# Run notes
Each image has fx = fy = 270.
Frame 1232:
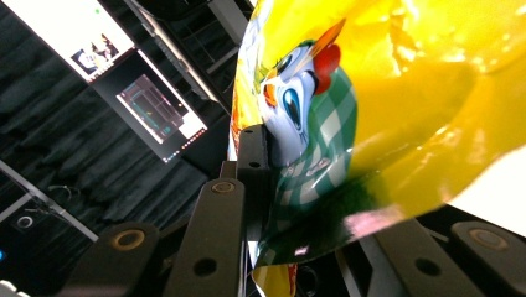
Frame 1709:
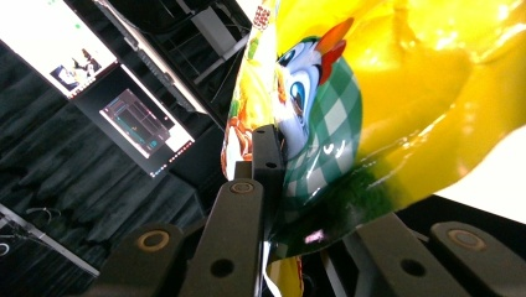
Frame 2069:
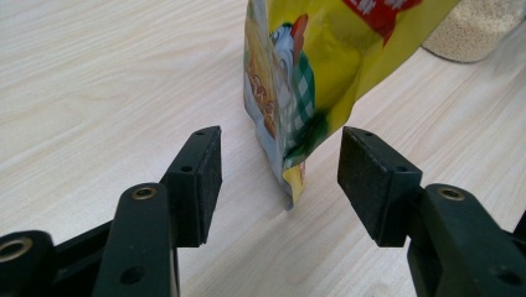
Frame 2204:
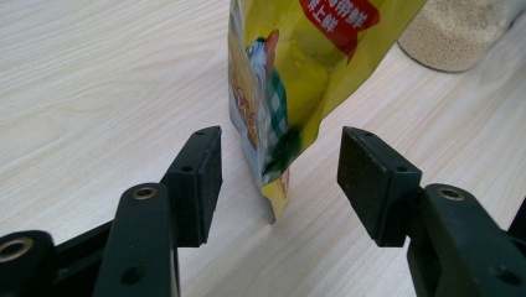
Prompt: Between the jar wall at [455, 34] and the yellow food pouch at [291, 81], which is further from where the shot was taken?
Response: the jar wall

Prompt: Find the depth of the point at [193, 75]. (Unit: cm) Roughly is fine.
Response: ~21 centimeters

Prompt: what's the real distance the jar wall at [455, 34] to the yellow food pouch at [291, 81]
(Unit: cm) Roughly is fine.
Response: ~21 centimeters

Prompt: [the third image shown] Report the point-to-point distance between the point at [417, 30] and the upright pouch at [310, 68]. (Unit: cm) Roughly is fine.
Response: ~3 centimeters

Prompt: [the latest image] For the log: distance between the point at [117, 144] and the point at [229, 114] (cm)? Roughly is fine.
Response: ~8 centimeters

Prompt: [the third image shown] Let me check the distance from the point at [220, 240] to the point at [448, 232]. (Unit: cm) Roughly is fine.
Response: ~11 centimeters

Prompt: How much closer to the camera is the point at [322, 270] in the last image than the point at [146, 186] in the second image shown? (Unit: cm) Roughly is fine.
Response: 192 centimeters

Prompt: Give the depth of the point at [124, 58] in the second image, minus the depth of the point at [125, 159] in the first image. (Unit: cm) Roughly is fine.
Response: -28 centimeters

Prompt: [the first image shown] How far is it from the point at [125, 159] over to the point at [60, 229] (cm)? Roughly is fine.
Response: ~70 centimeters

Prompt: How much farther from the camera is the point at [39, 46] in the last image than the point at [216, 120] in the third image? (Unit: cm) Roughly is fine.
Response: 3 centimeters

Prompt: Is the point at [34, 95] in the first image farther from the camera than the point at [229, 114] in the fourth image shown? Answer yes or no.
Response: yes

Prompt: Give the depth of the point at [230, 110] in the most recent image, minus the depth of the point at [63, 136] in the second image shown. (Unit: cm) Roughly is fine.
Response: -165 centimeters

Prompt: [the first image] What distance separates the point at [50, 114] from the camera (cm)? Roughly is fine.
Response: ~185 centimeters

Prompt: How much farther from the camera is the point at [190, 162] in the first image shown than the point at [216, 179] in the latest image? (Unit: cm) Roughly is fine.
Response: 170 centimeters

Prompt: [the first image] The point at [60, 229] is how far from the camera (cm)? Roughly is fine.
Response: ~197 centimeters

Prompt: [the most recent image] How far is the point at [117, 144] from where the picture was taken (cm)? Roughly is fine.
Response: ~17 centimeters

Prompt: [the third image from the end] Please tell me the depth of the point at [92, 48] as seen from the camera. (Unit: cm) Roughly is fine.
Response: ~149 centimeters

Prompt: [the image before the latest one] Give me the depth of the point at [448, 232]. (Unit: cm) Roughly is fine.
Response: ~6 centimeters

